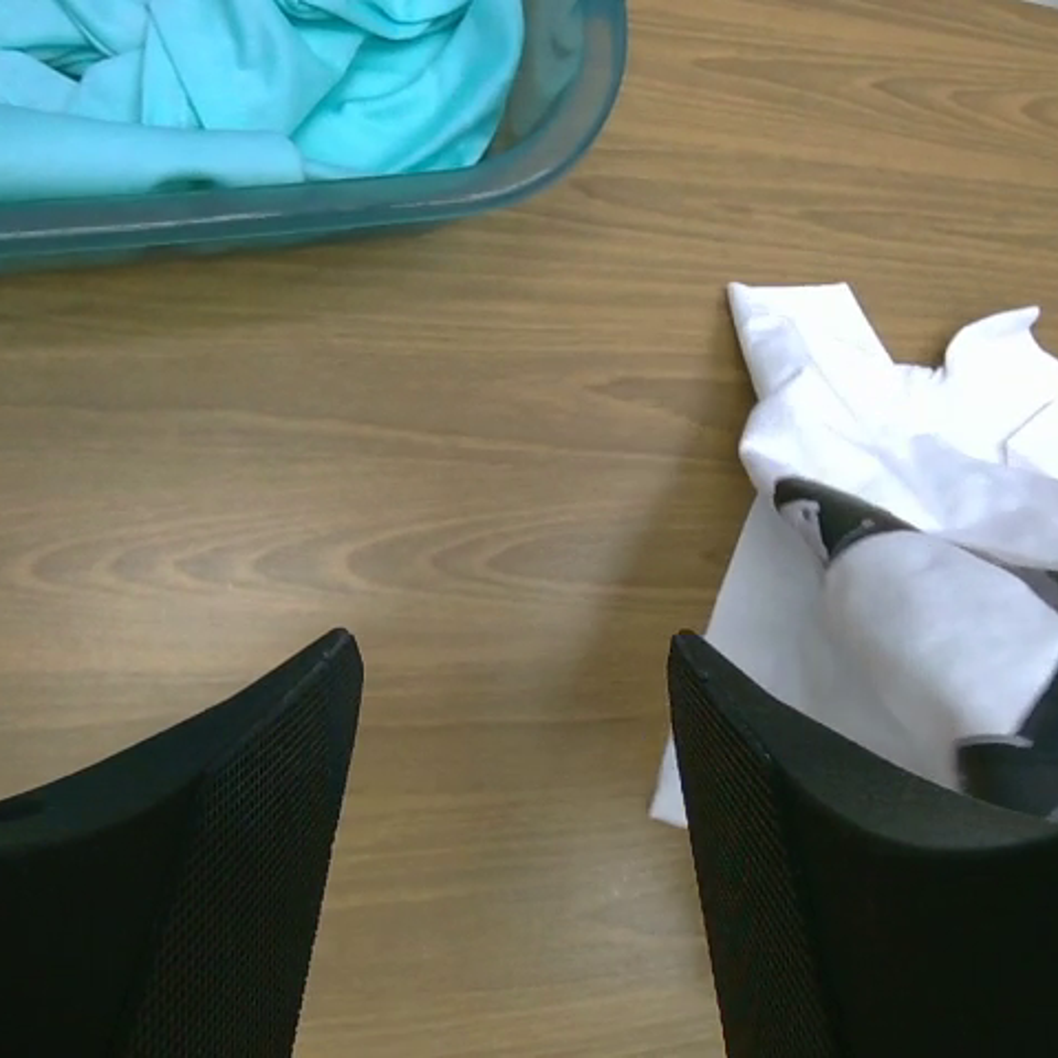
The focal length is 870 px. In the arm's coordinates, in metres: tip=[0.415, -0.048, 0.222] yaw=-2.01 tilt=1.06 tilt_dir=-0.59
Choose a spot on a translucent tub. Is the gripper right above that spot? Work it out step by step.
Translucent tub: at (576, 38)
Where the gripper would land: (400, 666)
Gap right in the picture ≈ 0.052 m
Gap up in the picture ≈ 0.224 m
Picture right, in the arm's axes = (cos(yaw), sin(yaw)) = (cos(-2.01), sin(-2.01)) = (-0.425, -0.905)
Picture up, in the arm's axes = (-sin(yaw), cos(yaw)) = (0.905, -0.425)
Move = gap right × picture right + gap up × picture up = 0.052 × (-0.425, -0.905) + 0.224 × (0.905, -0.425) = (0.181, -0.142) m
Goal = tip + move = (0.415, -0.048) + (0.181, -0.142) = (0.596, -0.190) m
Distance to move = √(0.181² + (-0.142)²) = 0.230 m
Lined up (within 0.02 m)? 0.230 ≥ 0.02, so no
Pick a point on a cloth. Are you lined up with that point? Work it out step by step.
Cloth: at (287, 93)
Where the gripper would land: (400, 666)
Gap right in the picture ≈ -0.051 m
Gap up in the picture ≈ 0.211 m
Picture right, in the arm's axes = (cos(yaw), sin(yaw)) = (cos(-2.01), sin(-2.01)) = (-0.425, -0.905)
Picture up, in the arm's axes = (-sin(yaw), cos(yaw)) = (0.905, -0.425)
Move = gap right × picture right + gap up × picture up = -0.051 × (-0.425, -0.905) + 0.211 × (0.905, -0.425) = (0.213, -0.044) m
Goal = tip + move = (0.415, -0.048) + (0.213, -0.044) = (0.628, -0.092) m
Distance to move = √(0.213² + (-0.044)²) = 0.217 m
Lined up (within 0.02 m)? 0.217 ≥ 0.02, so no
